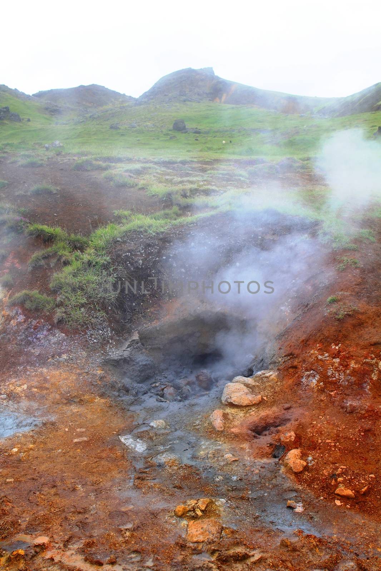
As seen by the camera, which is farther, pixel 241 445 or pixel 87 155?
pixel 87 155

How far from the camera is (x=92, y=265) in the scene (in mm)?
6602

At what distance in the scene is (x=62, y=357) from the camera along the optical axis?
5.25 metres

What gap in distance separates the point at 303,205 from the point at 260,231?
2389 millimetres

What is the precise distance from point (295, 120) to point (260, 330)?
25038 millimetres

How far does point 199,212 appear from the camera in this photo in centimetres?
868

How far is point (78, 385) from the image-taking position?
15.8 ft

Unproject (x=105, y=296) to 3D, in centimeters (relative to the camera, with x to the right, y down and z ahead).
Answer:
(-142, 18, 616)

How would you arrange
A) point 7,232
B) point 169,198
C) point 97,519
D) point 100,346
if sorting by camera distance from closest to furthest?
point 97,519 < point 100,346 < point 7,232 < point 169,198

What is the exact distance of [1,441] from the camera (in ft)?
12.5

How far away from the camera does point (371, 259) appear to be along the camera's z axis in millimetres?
5684

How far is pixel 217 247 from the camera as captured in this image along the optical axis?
6855mm

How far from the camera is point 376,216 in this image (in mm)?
7652

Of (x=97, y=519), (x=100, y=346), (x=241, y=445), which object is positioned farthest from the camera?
(x=100, y=346)

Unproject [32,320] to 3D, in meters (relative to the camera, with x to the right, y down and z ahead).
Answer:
(-2.50, 0.55, 5.84)

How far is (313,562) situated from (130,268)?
513cm

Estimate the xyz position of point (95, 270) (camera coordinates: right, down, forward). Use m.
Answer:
(-1.67, -0.27, 6.49)

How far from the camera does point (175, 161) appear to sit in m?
14.7

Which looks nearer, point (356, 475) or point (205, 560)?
point (205, 560)

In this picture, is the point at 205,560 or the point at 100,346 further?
the point at 100,346

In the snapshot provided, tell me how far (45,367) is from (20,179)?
787cm

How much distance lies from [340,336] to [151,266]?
11.5 feet

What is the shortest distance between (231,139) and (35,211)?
16.7 metres
